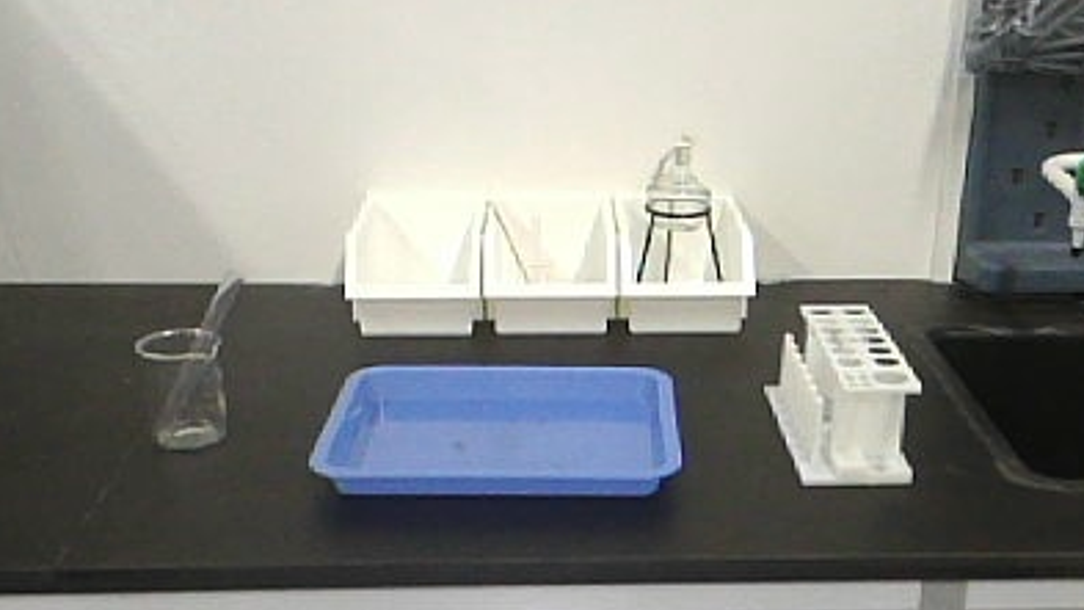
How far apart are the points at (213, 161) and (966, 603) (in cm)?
109.5
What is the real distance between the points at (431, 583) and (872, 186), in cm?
90.2
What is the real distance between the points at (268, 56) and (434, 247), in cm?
30.2
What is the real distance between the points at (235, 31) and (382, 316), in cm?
41.8
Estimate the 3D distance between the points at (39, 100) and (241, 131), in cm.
25.1
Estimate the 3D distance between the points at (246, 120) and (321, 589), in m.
0.797
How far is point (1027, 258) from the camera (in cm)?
169.6
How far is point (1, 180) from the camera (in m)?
1.723
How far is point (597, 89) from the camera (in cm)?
166.6
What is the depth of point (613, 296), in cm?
156.1
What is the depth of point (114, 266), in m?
1.769
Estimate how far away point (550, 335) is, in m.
1.582
